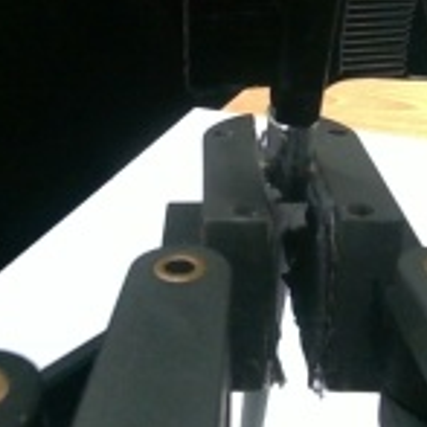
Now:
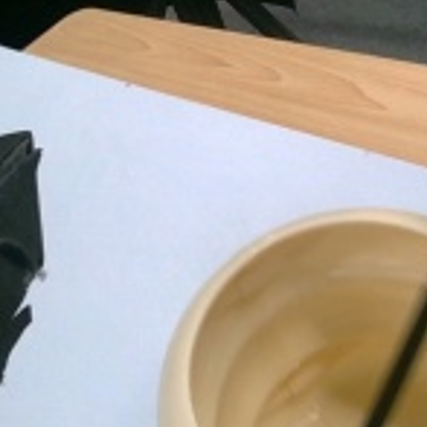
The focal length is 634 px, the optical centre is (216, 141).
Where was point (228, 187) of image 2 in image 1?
out of view
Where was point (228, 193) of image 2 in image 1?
out of view
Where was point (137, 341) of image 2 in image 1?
hidden
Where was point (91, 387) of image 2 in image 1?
hidden
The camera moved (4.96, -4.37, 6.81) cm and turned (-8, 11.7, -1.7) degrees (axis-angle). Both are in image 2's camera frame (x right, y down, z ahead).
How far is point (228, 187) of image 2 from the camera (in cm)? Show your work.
Same point in image 1: out of view, so can't triangulate
Depth ≈ 34.7 cm
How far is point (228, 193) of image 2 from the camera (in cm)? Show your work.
Same point in image 1: out of view, so can't triangulate
Depth ≈ 34.3 cm
